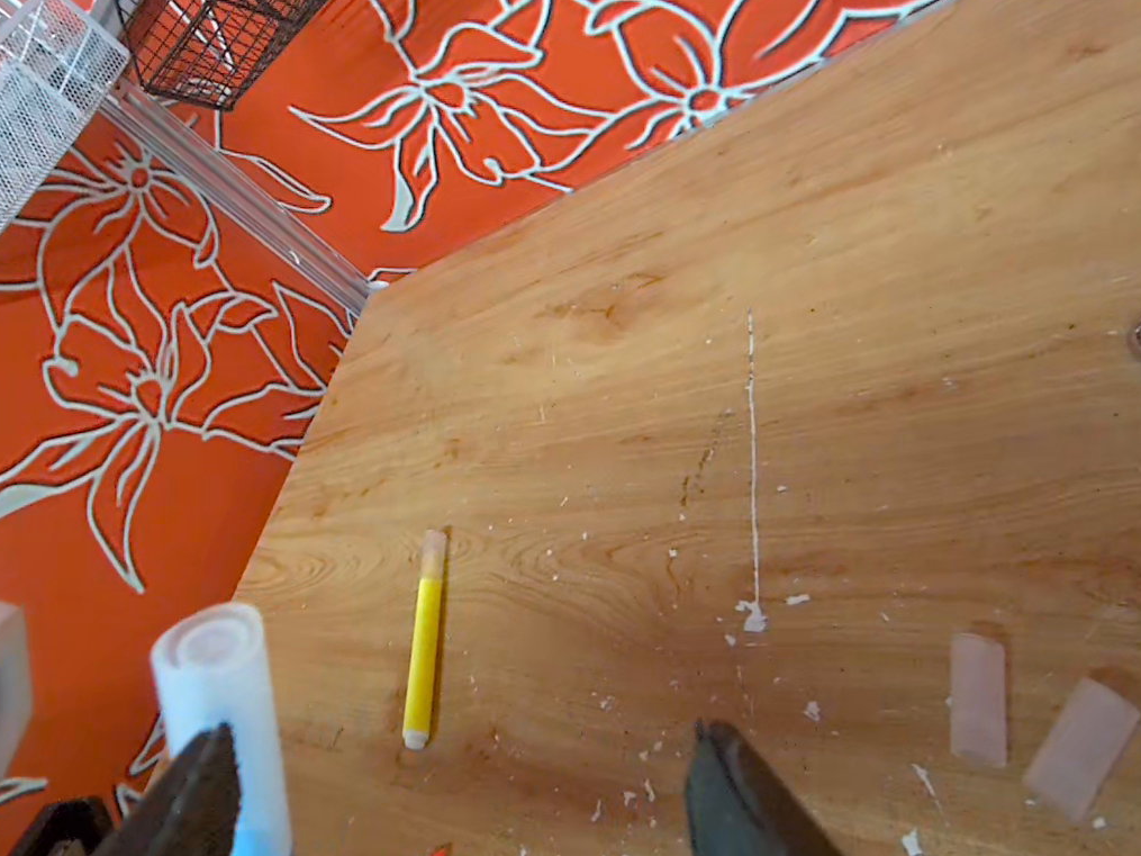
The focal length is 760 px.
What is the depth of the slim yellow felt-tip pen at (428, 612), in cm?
47.0
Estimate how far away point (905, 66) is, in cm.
45.8
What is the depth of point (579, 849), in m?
0.34
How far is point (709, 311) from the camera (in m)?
0.47
